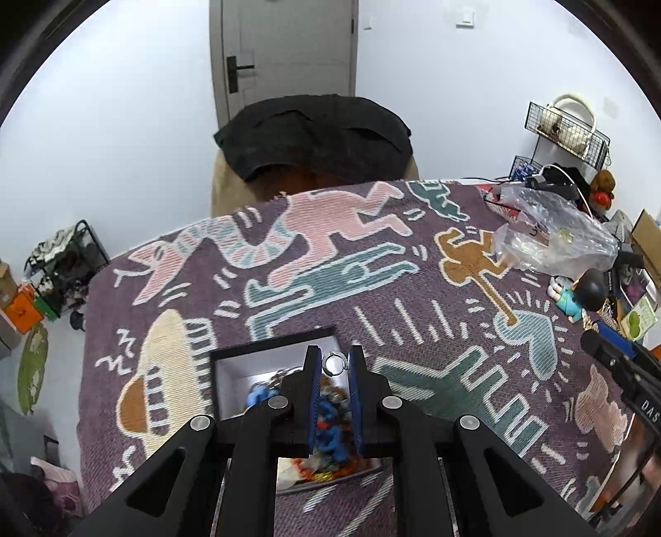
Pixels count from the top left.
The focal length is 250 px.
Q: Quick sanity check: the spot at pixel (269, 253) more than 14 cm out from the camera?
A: Yes
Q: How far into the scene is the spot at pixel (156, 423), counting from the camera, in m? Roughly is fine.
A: The depth of the spot at pixel (156, 423) is 0.18 m.
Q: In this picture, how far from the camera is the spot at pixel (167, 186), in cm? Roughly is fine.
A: The spot at pixel (167, 186) is at a depth of 124 cm.
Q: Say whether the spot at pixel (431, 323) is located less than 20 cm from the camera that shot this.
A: No
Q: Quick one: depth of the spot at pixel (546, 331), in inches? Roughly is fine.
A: The range from the camera to the spot at pixel (546, 331) is 10 in.
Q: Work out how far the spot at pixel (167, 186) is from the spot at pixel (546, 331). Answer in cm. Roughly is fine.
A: Going straight from the spot at pixel (167, 186) to the spot at pixel (546, 331) covers 177 cm.
